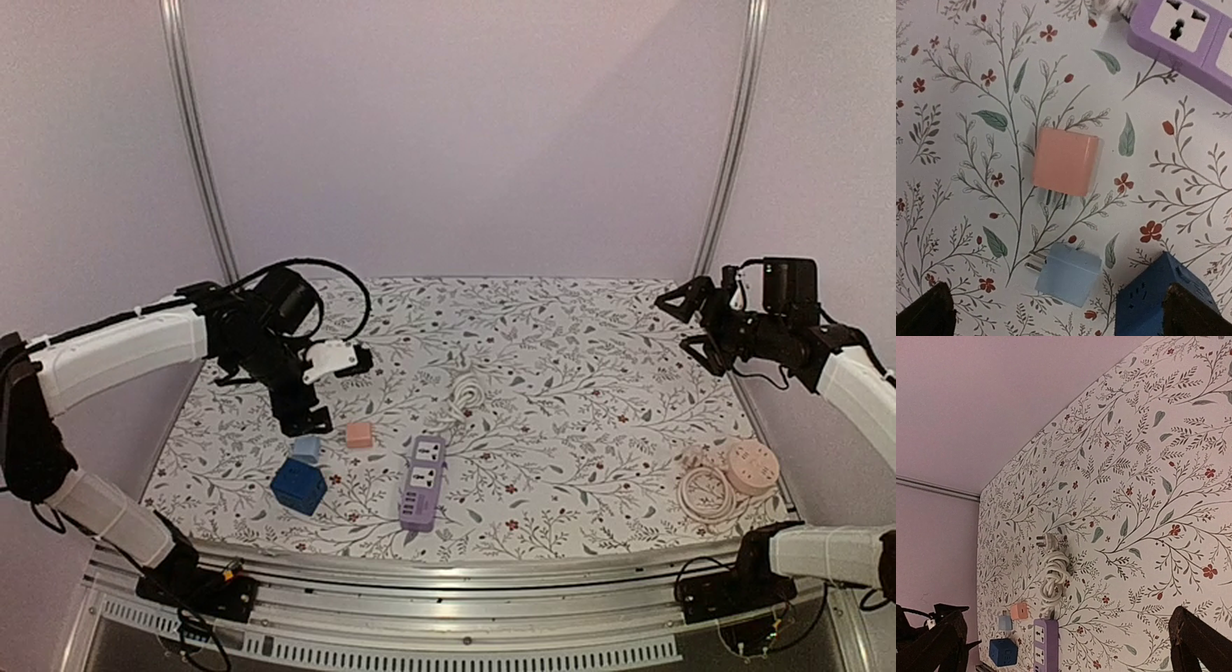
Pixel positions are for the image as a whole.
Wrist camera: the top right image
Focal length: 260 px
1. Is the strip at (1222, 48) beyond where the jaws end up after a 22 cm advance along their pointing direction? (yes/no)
no
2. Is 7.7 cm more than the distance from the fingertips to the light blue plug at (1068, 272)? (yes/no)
no
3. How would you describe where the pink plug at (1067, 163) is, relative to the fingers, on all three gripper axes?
right: 0.6 cm; up: 1.4 cm; forward: 9.9 cm
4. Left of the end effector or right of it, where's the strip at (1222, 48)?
right
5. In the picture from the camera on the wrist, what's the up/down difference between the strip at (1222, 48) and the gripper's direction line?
up: 9.9 cm
